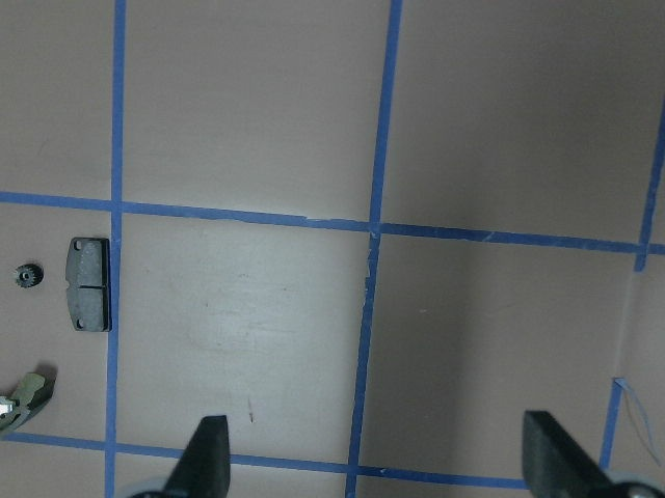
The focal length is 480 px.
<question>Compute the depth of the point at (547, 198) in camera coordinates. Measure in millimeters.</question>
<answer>433 mm</answer>
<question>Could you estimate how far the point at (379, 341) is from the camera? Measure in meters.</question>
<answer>0.455 m</answer>
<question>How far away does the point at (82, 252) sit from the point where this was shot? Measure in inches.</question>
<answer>17.5 in</answer>
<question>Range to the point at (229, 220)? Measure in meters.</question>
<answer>0.445 m</answer>
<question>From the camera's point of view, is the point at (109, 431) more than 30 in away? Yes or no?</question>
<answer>no</answer>
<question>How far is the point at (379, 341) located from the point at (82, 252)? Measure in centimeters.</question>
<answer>28.8 cm</answer>
